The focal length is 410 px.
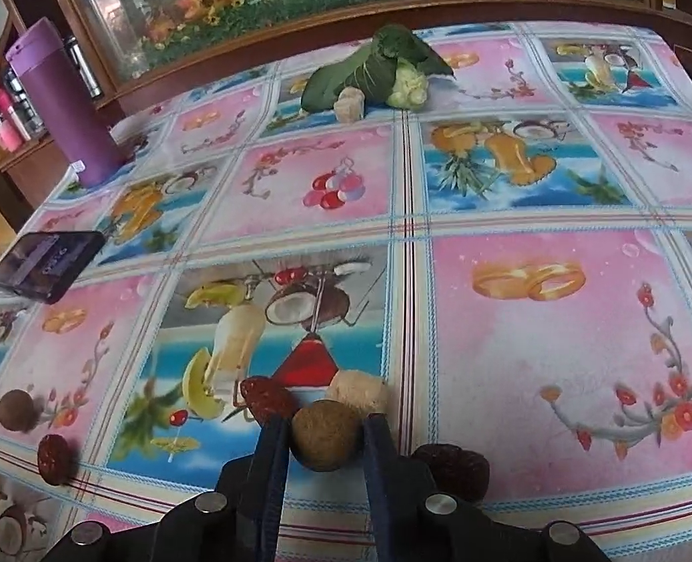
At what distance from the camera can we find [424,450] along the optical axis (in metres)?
0.119

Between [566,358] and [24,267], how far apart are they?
417 millimetres

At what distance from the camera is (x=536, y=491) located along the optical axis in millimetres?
111

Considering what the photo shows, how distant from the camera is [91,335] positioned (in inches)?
8.63

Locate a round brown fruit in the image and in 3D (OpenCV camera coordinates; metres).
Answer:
[327,433], at (-0.005, 0.044, 0.113)

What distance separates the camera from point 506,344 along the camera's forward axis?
0.501 ft

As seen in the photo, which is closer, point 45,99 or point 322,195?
point 322,195

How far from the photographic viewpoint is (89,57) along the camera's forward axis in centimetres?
106.7

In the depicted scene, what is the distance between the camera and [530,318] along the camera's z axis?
6.23 inches

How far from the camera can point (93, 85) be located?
4.059ft

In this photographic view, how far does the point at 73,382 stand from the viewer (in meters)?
0.195

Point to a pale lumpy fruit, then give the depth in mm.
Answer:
[359,392], 135 mm

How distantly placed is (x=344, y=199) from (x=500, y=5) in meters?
1.031

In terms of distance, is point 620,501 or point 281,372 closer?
point 620,501

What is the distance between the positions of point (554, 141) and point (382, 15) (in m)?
0.942

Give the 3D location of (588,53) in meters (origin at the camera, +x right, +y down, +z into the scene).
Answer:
(0.255, -0.244, 0.327)

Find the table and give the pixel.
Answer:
(558, 342)

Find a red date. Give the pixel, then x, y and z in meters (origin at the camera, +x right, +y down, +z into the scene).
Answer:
(267, 400), at (-0.029, 0.044, 0.145)

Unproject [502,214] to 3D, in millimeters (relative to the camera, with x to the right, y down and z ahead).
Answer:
(83, -36, 207)

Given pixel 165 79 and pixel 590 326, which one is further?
pixel 165 79

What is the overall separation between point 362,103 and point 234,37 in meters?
1.027
